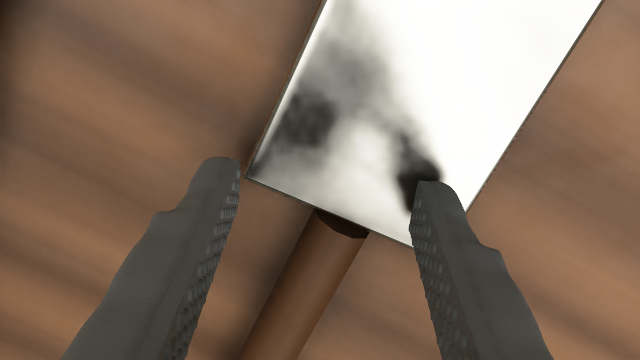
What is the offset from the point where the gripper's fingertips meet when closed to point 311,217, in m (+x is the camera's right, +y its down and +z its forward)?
(-0.005, 0.008, 0.008)

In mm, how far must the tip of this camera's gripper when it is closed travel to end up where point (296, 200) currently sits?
11

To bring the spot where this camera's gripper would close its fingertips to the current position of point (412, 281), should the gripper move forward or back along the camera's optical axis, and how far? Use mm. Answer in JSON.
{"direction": "forward", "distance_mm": 31}

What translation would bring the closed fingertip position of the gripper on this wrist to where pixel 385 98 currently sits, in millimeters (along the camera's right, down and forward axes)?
(17, -28, -8)

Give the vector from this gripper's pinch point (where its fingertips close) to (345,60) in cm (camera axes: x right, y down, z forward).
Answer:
(0.5, -3.8, -1.3)

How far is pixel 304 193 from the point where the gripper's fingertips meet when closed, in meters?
0.008

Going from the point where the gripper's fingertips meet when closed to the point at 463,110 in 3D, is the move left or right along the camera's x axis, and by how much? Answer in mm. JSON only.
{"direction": "right", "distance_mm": 40}

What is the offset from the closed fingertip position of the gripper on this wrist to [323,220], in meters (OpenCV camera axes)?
(-0.001, 0.008, 0.004)

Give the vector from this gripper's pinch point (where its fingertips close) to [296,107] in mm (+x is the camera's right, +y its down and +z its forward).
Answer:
(-9, -25, -7)

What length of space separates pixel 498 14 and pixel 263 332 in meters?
0.124

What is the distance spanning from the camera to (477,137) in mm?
165

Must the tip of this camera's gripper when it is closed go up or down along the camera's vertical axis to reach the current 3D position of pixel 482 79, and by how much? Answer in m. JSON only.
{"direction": "up", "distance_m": 0.033}

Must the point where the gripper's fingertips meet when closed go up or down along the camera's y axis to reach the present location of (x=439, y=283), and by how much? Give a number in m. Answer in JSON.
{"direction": "down", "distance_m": 0.019}

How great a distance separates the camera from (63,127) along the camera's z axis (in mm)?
177

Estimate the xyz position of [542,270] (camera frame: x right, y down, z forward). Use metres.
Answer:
(0.079, 0.032, 0.197)

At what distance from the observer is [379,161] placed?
6.61 inches

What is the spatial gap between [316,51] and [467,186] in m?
0.062

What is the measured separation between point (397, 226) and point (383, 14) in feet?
0.216

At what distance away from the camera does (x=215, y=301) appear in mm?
204

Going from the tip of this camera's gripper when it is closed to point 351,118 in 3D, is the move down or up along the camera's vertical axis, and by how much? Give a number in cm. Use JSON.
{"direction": "up", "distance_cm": 2.2}
